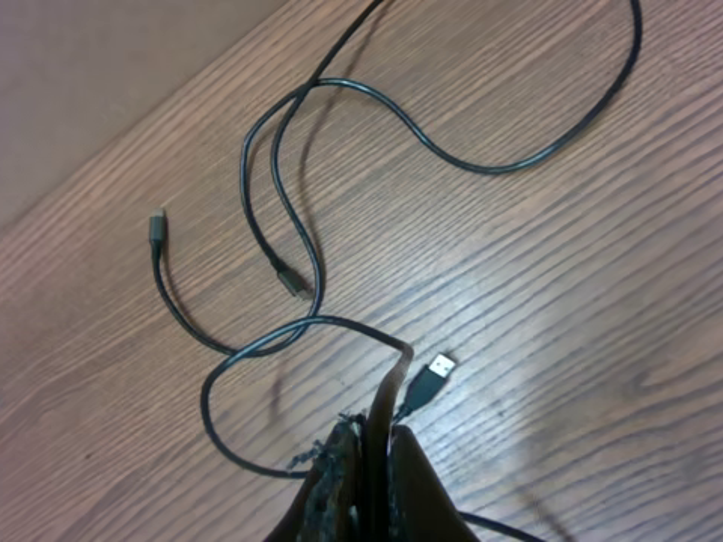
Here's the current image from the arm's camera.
Looking at this photo, what's the depth of the surface at (345, 238)? Answer in inches.
13.7 in

How far off is the surface at (543, 273) from whoever took this picture? Answer in inches.
11.9 in

whats closer to the camera the surface at (196, 304) or the surface at (615, 79)
the surface at (615, 79)

From the camera's point of view, is the surface at (445, 399) or the surface at (14, 128) farther away?
the surface at (14, 128)

At what distance from the camera does the surface at (57, 399) appear? Answer in inches.
16.1 in

For the log: distance between the surface at (196, 304) and the surface at (543, 273)? Answer in inches.
10.0 in

